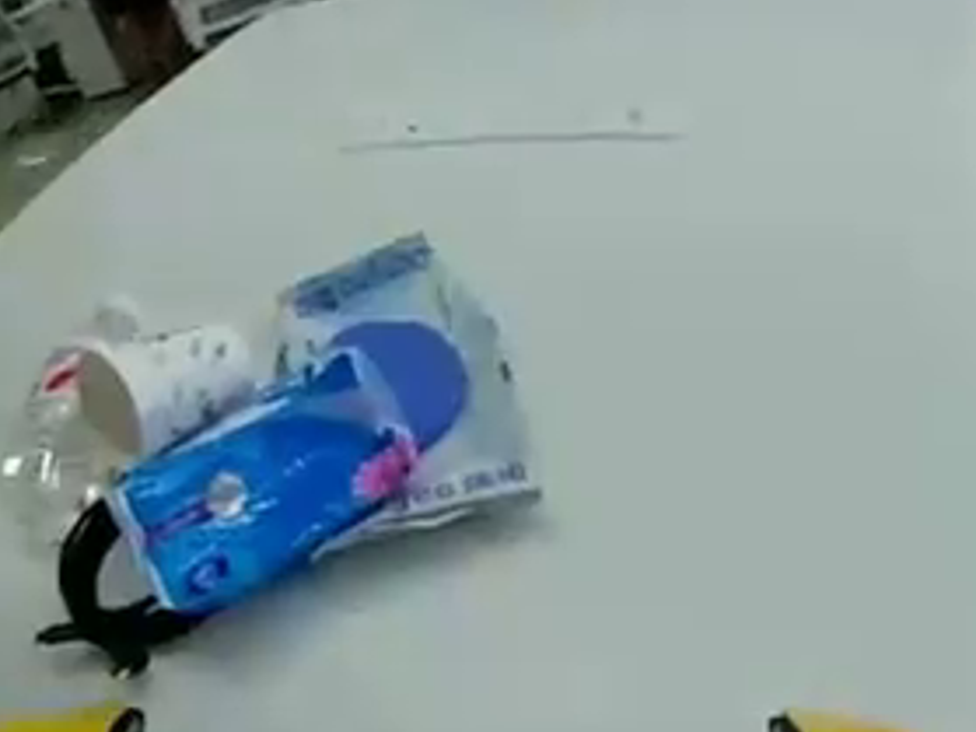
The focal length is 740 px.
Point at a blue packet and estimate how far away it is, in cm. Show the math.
Position in the image: (239, 506)
Edges: (141, 560), (398, 410)
Apparent size = sqrt((398 - 141)^2 + (560 - 410)^2) = 298 px
Actual size ≈ 13.5 cm
Distance = focal length * actual size / apparent size = 740 * 13.5 / 298 = 33.5 cm
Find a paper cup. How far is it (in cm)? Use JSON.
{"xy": [159, 387], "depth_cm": 34.8}
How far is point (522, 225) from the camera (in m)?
0.485
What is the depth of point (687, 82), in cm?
59.8
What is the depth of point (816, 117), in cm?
51.7
